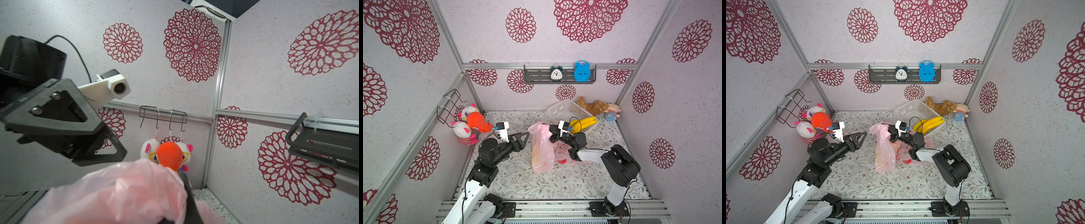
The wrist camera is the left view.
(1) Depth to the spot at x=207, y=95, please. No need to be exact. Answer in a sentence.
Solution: From the lens, the spot at x=207, y=95 is about 75 cm away.
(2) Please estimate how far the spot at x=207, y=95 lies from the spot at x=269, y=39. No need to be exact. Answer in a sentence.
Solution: distance from the spot at x=207, y=95 to the spot at x=269, y=39 is roughly 37 cm
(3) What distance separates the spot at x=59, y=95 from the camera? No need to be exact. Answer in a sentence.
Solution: From the viewpoint of this photo, the spot at x=59, y=95 is 14 cm away.
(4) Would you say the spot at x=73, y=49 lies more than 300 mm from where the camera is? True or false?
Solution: True.
